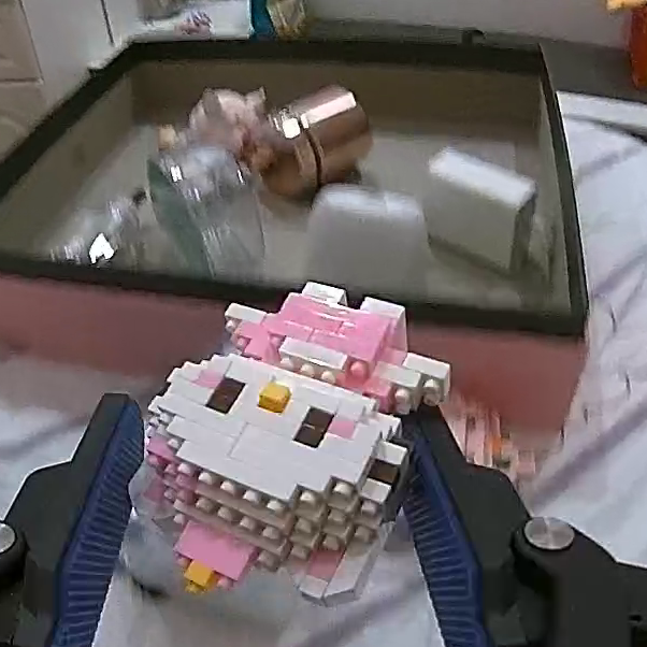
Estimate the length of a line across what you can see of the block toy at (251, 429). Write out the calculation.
Actual span ≈ 4.3 cm
Edge pixels: (163, 392), (401, 494)
Span in pixels = √((401 − 163)² + (494 − 392)²) = 259 px
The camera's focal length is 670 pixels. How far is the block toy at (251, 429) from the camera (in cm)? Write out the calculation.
Distance from the camera = focal length × actual span / span in pixels = 670 × 4.3 / 259 = 11.1 cm
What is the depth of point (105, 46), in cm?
140.7
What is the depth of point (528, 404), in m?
0.223
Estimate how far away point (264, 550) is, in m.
0.103
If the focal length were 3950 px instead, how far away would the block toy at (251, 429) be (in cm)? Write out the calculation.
Distance from the camera = focal length × actual span / span in pixels = 3950 × 4.3 / 259 = 65.6 cm
